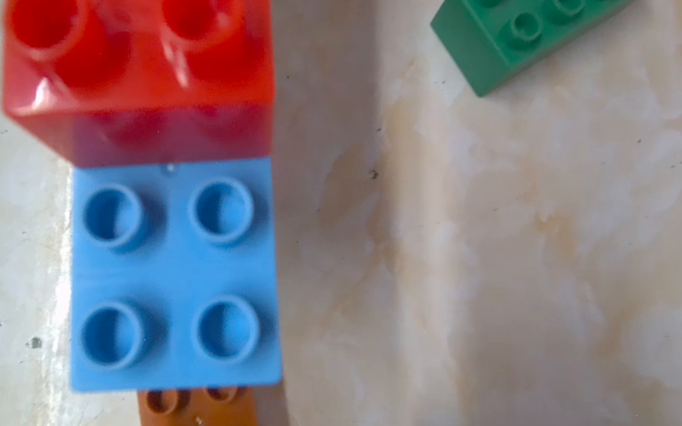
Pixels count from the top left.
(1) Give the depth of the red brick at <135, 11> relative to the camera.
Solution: about 5.2 cm
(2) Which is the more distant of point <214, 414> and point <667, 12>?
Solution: point <667, 12>
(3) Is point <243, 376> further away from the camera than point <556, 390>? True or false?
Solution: false
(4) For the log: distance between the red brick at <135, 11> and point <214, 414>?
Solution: about 9.2 cm
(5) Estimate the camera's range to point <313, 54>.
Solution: about 15.7 cm
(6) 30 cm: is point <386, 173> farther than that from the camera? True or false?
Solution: false
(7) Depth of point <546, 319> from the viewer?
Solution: about 15.4 cm
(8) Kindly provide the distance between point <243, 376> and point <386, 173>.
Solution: about 10.6 cm
